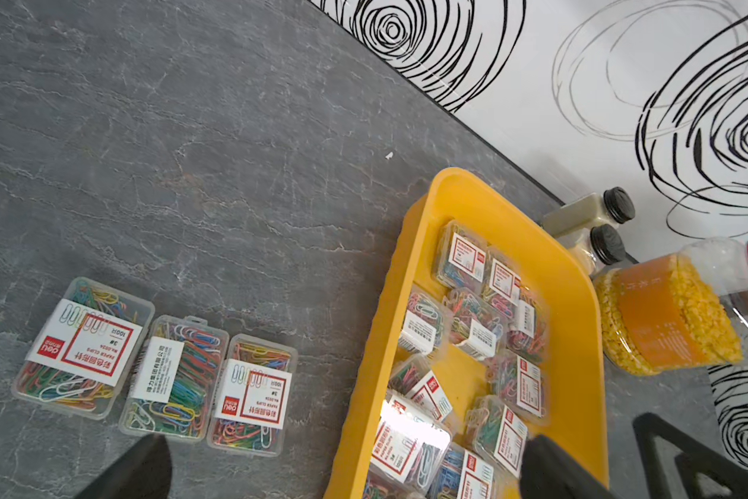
Q1. Compute the distance along the gripper's forward axis from the finger tips to the shallow yellow plastic tray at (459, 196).
A1. 0.33 meters

Q2. I need to line up with the shallow yellow plastic tray. How far sideways?
A2. Right: 0.12 meters

